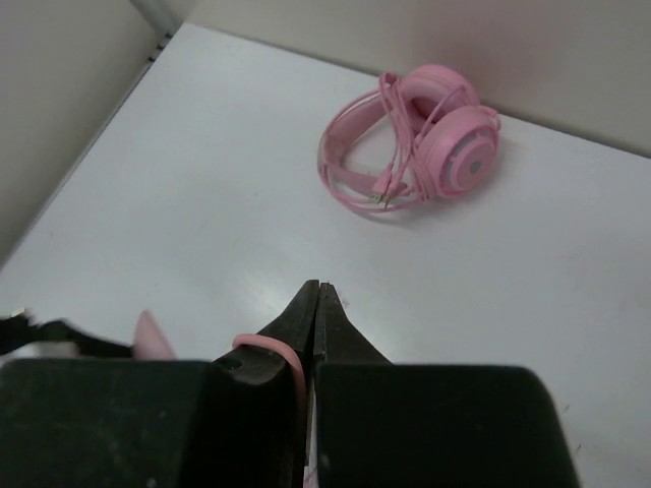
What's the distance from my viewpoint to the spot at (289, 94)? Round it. 0.62 m
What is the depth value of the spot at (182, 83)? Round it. 0.70 m
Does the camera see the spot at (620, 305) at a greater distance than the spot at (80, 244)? no
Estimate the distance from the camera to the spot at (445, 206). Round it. 0.50 m
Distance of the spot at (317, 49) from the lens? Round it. 0.61 m
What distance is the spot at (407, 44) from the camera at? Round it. 0.49 m
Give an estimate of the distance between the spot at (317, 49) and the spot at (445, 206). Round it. 0.32 m
